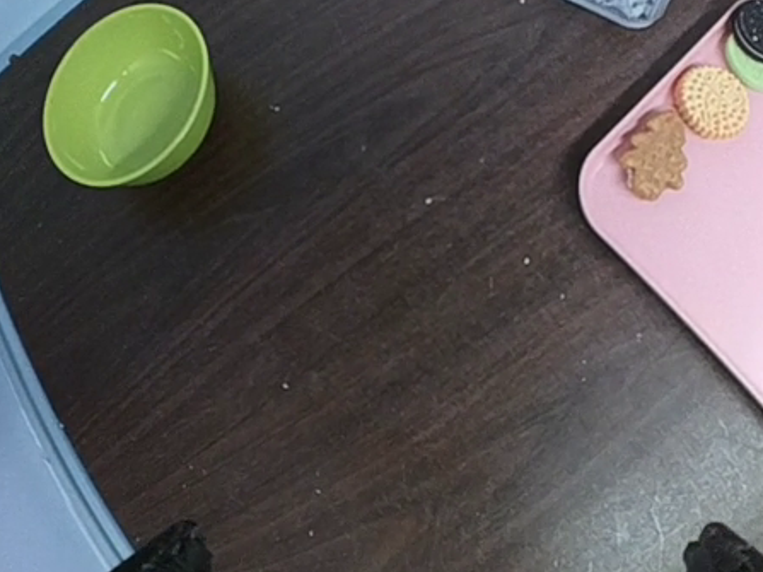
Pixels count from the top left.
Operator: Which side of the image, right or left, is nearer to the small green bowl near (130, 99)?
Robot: left
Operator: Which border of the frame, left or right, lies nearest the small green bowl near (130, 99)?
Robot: left
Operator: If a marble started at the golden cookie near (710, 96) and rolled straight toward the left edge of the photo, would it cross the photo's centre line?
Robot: yes
